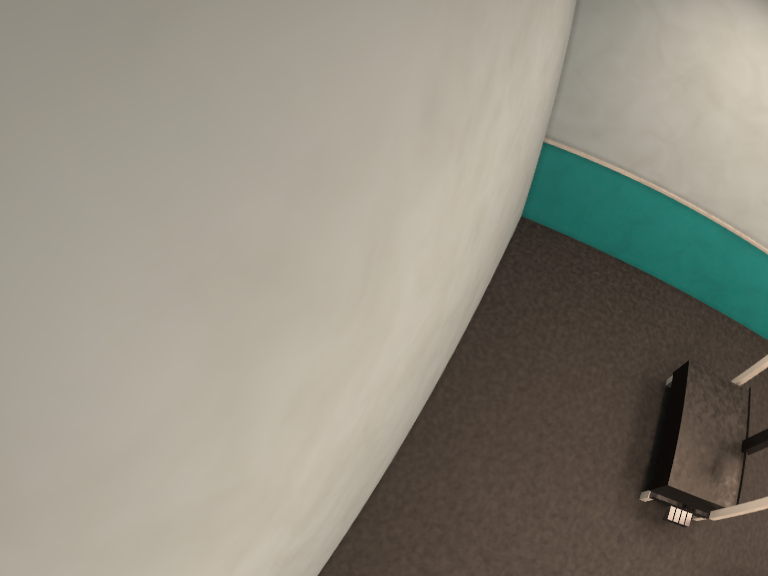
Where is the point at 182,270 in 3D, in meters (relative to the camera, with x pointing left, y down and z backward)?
(0.171, -0.015, -0.296)

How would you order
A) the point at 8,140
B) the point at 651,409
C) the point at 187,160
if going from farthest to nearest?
the point at 651,409 > the point at 187,160 > the point at 8,140

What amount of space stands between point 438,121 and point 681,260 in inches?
142.83

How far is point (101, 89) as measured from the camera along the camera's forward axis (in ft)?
0.543

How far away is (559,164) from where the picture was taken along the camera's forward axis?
310.6cm

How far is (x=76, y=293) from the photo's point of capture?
20.6 centimetres

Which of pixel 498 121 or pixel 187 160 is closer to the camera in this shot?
pixel 187 160

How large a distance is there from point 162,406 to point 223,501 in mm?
295

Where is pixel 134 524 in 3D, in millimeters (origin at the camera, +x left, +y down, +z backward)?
(297, 281, -329)

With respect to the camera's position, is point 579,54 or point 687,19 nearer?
point 687,19

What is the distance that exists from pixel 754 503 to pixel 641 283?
240.1cm

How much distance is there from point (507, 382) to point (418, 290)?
2.039 metres

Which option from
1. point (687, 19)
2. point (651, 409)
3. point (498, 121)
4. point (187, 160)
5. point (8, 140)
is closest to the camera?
point (8, 140)

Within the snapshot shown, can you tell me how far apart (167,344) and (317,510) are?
1080mm

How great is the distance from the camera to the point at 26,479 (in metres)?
0.187

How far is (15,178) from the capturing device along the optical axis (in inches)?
5.45

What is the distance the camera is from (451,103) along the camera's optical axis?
692 mm

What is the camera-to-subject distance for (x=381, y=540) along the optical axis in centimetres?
215.0

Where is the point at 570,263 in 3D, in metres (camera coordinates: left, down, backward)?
(-1.806, -0.237, -3.424)

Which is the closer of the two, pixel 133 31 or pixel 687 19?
pixel 133 31

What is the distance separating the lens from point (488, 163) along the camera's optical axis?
1233 millimetres

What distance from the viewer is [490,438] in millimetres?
2534

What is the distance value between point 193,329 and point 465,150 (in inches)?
31.38
